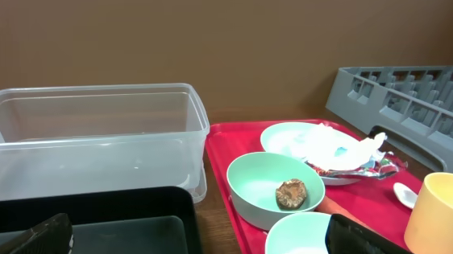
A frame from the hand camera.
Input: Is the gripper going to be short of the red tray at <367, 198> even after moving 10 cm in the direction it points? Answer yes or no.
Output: Yes
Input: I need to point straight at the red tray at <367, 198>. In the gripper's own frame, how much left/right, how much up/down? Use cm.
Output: right: 23.5; down: 17.1
